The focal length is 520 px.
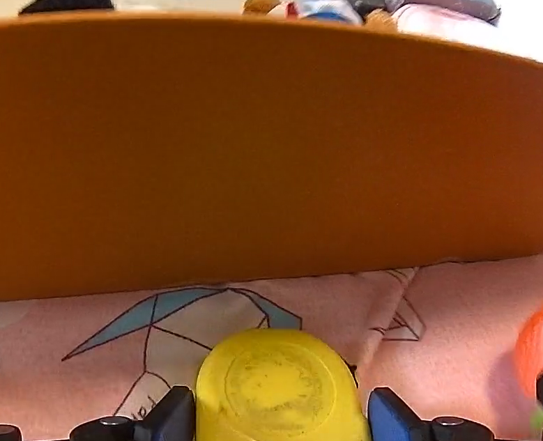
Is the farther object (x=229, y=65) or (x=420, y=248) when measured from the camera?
(x=420, y=248)

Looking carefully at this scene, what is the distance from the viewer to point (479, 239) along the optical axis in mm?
204

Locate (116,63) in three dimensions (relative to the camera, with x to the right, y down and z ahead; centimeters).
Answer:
(-3.0, -3.1, 9.6)

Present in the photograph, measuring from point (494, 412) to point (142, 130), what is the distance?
155mm

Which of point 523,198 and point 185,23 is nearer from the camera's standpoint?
point 185,23

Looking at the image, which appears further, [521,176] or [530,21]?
[530,21]

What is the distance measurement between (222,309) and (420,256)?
8.3cm

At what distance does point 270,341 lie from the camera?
0.512ft

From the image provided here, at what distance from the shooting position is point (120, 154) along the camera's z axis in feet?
0.39

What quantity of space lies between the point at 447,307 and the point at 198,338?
10.2cm

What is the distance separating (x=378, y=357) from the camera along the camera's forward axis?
0.19 m

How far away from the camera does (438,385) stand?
179mm

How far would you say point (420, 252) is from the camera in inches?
7.93

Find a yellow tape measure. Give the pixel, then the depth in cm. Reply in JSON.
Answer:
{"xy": [280, 407], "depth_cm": 14.0}

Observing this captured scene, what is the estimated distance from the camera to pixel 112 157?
4.70 inches

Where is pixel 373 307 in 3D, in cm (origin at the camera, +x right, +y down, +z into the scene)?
(4.0, 3.4, 19.8)

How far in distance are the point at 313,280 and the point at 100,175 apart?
101 millimetres

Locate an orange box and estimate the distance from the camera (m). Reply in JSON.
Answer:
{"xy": [173, 172], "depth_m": 0.129}

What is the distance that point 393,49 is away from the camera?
0.11 m
